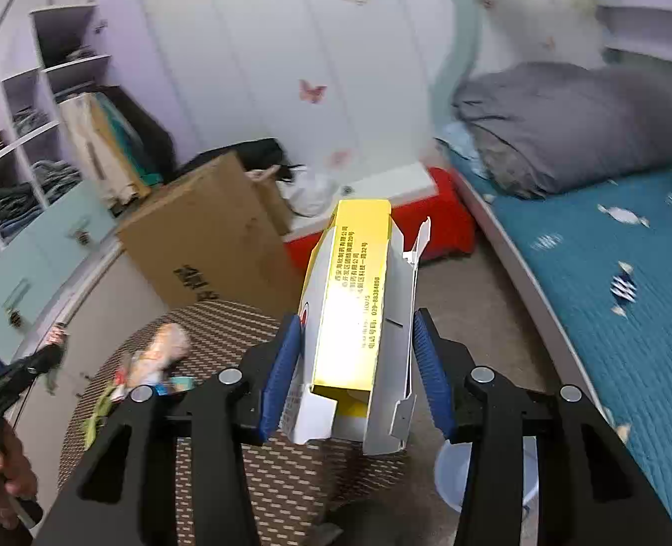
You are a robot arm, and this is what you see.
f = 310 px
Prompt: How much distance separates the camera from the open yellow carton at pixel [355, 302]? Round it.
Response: 11 cm

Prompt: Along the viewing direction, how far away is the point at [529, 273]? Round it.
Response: 66 cm

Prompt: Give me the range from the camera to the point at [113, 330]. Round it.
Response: 83 cm

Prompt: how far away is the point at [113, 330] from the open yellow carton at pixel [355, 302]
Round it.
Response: 107 cm

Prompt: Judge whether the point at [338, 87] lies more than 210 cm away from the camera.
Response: Nope

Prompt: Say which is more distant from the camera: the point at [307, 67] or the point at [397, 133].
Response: The point at [397, 133]

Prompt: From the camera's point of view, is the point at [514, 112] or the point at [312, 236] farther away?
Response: The point at [312, 236]

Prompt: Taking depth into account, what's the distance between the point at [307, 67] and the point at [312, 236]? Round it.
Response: 77 cm

